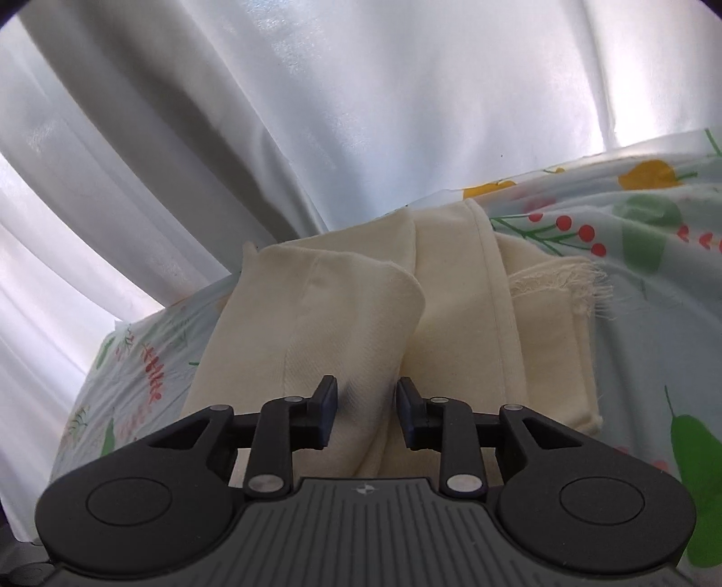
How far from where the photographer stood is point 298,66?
0.231 m

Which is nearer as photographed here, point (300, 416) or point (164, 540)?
point (164, 540)

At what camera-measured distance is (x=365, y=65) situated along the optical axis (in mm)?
233

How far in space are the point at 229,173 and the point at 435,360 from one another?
0.298 m

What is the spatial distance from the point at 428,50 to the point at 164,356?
0.447 m

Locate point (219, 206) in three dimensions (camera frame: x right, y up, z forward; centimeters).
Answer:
(-16.6, 11.3, 34.8)

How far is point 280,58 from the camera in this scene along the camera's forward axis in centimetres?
22.3

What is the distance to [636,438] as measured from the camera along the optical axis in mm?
109

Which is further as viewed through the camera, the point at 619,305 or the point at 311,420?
the point at 619,305

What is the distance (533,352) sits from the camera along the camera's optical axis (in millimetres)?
142

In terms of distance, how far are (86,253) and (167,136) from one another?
33.4 cm

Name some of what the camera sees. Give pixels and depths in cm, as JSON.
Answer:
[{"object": "floral sheet", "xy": [654, 270], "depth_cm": 14.5}]

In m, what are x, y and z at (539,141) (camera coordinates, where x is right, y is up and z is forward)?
(0.171, 0.161, 0.271)

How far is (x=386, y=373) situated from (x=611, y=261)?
15.7 cm

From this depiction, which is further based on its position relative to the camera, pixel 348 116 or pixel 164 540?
pixel 348 116

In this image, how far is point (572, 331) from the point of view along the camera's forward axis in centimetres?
13.7

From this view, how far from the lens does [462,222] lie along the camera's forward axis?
0.713ft

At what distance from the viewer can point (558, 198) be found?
225mm
